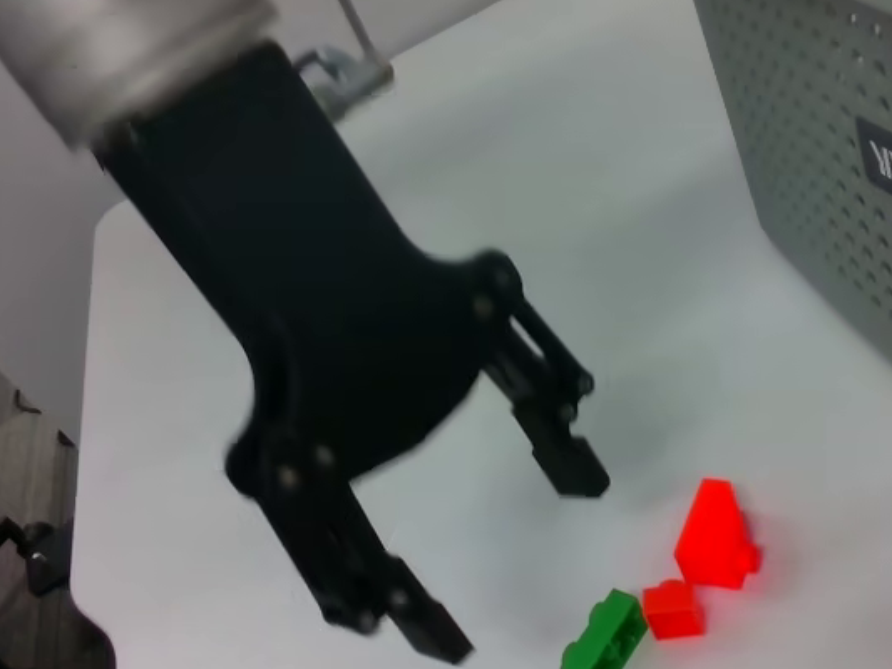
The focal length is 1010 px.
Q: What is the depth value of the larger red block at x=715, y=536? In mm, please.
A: It's about 312 mm away.
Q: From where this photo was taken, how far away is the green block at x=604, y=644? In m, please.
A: The depth is 0.301 m.
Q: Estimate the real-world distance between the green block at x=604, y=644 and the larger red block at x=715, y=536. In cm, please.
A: Just about 4.8 cm.
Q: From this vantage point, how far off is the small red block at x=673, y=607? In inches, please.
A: It's roughly 11.9 in from the lens.
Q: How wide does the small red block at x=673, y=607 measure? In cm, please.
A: About 1.7 cm.
